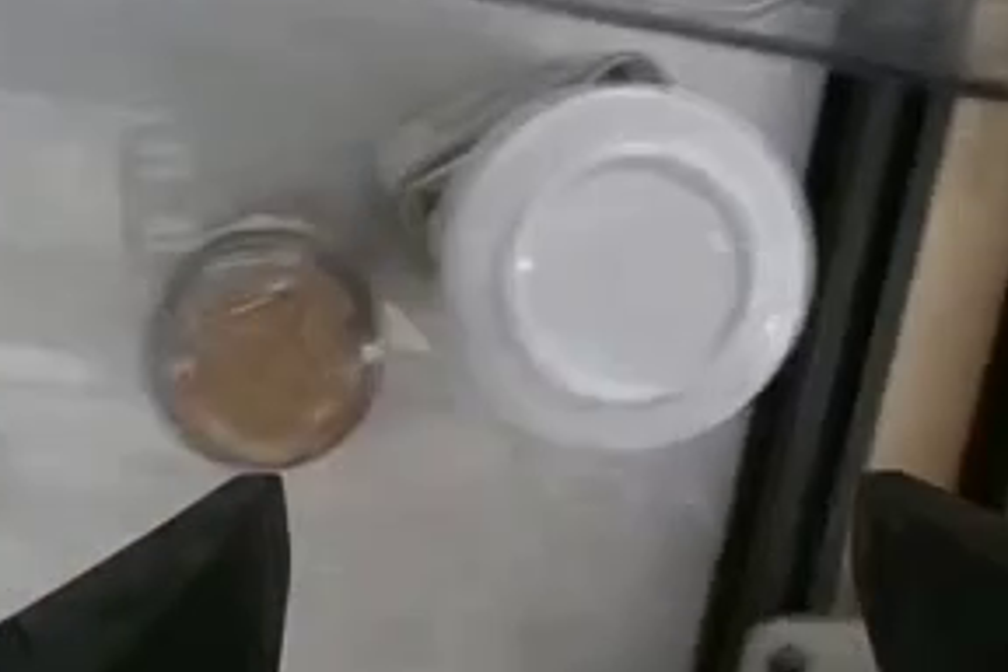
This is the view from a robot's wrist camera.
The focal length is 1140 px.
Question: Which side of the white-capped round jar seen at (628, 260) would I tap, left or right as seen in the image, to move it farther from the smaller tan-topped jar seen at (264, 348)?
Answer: left

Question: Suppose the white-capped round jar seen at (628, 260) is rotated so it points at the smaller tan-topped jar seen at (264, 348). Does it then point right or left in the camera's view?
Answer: left

